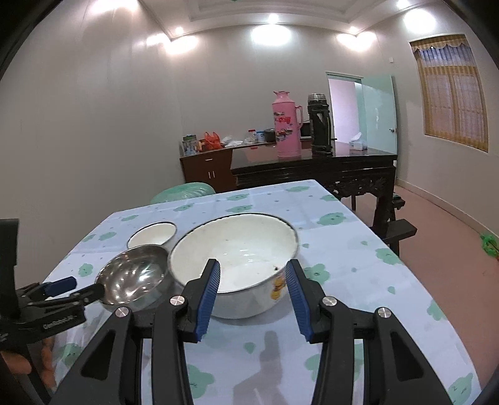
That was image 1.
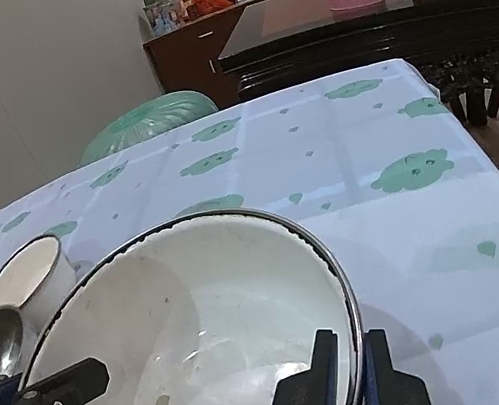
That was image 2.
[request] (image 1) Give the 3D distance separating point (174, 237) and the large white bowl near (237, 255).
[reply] ~11.6 centimeters
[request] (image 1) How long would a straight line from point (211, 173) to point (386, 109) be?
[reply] ~302.2 centimeters
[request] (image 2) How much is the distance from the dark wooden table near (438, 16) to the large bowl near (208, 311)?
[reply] ~74.2 centimeters
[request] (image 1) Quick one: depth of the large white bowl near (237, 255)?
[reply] ~31.2 centimeters
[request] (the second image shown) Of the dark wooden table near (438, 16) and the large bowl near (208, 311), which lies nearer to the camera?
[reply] the large bowl
